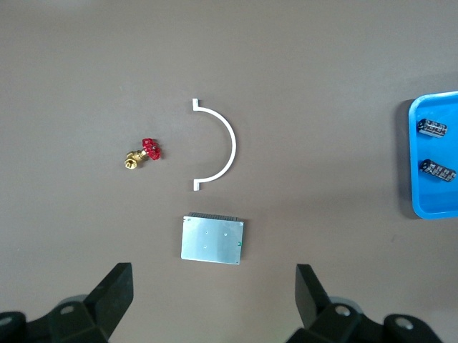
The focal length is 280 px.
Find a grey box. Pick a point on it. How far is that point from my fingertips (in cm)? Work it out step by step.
Where the fingertips would meet: pixel (213, 279), depth: about 16.4 cm
Grey box: pixel (212, 237), depth: about 60.4 cm
Forward = object depth - fingertip depth = 60.4 - 16.4 = 44.0 cm
Right of the fingertips: about -3.1 cm
Down from the fingertips: about 7.5 cm
Straight-line distance = sqrt(forward^2 + right^2 + down^2) = sqrt(44.0^2 + (-3.1)^2 + 7.5^2) = 44.7 cm
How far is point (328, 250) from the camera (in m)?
0.64
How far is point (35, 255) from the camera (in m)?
0.66
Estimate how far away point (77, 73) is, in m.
0.61
